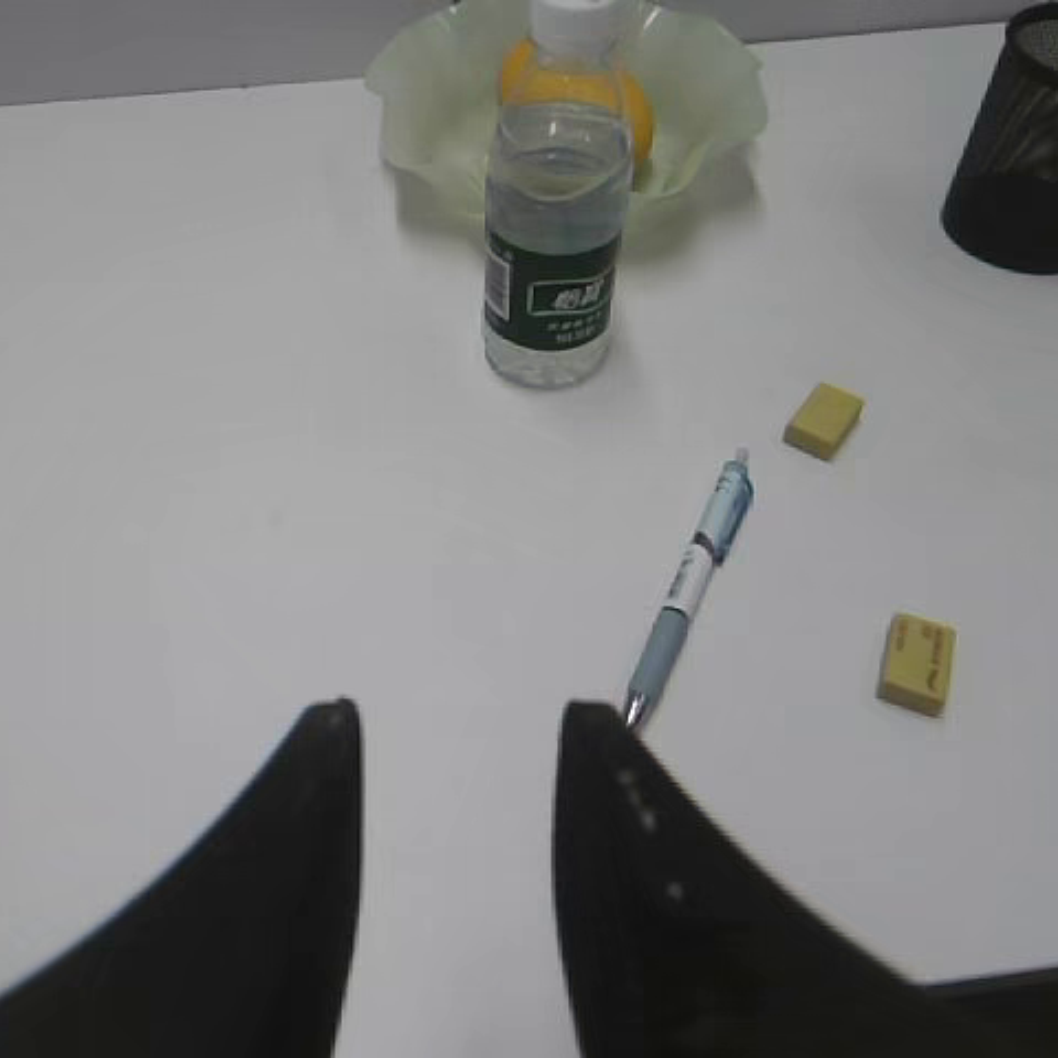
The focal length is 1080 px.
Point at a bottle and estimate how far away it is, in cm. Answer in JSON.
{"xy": [560, 153], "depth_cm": 42.0}
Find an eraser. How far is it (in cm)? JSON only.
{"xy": [832, 408], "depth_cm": 47.3}
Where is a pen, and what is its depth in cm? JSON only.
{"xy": [728, 505], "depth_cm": 44.3}
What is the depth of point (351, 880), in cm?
10.9
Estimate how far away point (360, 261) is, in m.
0.569
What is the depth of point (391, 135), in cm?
56.3
